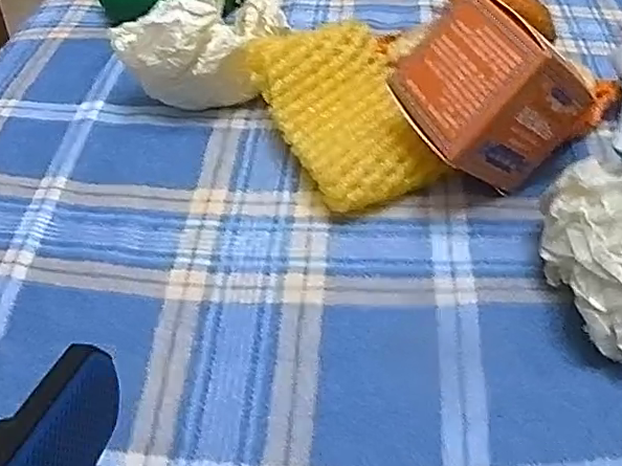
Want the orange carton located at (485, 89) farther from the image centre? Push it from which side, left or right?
left
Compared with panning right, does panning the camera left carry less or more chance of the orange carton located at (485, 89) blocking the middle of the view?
less
